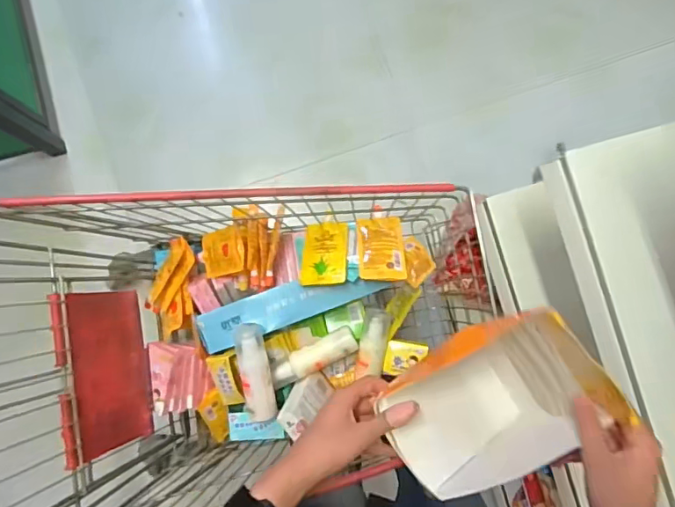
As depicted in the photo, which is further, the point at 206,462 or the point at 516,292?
the point at 516,292

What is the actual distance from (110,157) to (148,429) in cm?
87.9

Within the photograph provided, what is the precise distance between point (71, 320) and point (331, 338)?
38.5 cm

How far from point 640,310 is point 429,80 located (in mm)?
908

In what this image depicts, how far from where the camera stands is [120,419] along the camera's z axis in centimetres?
71.8

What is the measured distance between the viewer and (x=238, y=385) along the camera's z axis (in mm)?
794

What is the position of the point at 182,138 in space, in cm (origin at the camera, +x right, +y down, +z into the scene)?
(-42.4, -31.3, 137.3)

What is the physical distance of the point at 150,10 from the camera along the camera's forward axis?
144.7 cm

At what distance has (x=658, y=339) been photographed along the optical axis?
0.632m

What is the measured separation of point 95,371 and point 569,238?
0.663 m

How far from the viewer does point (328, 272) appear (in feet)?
2.548

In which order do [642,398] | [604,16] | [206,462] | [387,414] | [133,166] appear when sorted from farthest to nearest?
[604,16] > [133,166] > [206,462] > [642,398] > [387,414]

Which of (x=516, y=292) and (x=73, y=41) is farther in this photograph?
(x=73, y=41)

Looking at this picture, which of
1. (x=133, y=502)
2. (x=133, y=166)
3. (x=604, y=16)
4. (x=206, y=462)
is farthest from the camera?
(x=604, y=16)

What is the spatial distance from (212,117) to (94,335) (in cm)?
83.7

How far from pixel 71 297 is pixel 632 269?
73.0 centimetres

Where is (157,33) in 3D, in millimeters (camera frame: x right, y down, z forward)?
(-512, -624, 1431)

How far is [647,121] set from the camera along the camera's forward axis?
42.23 inches

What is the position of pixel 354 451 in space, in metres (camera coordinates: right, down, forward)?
(0.015, 0.175, 0.445)

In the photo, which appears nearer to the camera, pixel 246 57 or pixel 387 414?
pixel 387 414

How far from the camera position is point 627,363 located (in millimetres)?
630

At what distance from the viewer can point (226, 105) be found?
1378mm

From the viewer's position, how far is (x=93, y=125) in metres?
1.387
